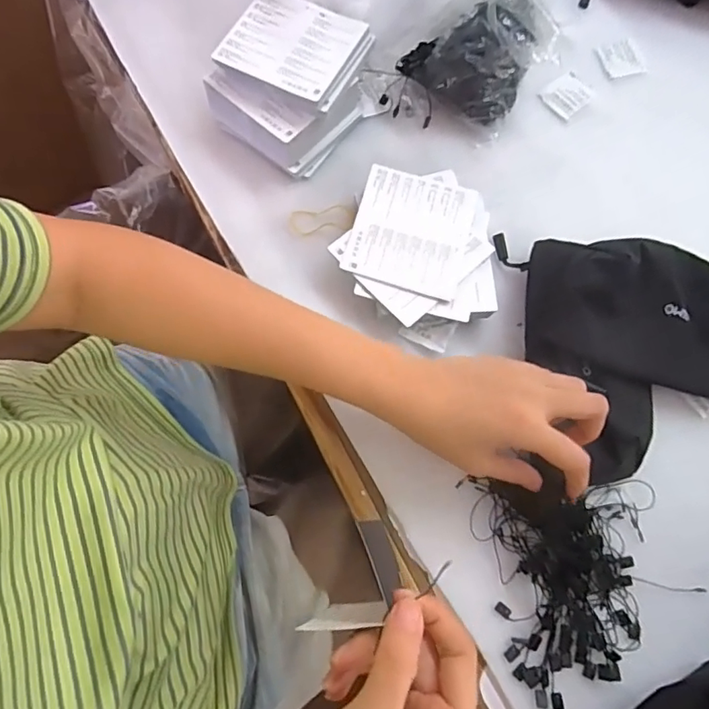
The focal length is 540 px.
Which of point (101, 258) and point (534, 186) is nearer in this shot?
point (101, 258)

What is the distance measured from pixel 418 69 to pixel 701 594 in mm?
468

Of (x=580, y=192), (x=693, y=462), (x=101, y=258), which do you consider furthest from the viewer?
(x=580, y=192)

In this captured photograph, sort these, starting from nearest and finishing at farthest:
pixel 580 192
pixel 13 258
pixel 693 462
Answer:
pixel 13 258 < pixel 693 462 < pixel 580 192

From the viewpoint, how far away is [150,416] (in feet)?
1.400

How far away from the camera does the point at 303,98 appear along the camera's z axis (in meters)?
0.425

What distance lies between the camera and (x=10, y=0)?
0.813 metres

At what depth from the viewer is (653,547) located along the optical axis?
0.393 m

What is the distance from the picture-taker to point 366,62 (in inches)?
18.19

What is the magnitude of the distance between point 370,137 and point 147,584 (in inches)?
15.94

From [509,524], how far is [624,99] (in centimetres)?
41.0

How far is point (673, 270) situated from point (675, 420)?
0.377ft

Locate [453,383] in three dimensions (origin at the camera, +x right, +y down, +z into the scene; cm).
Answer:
(6.0, 1.8, 33.0)

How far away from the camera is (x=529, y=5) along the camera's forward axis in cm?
47.7

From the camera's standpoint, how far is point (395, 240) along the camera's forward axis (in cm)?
42.7

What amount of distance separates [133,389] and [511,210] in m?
0.356

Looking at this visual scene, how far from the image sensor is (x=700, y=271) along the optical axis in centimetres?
40.2

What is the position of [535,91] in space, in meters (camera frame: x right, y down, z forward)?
(0.169, -0.246, 0.503)

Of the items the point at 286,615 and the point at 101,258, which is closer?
the point at 101,258

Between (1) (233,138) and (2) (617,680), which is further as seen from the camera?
(1) (233,138)

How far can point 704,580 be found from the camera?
0.388m

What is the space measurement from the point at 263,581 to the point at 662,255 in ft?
1.281

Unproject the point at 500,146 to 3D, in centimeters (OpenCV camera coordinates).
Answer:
(13.3, -19.0, 49.1)
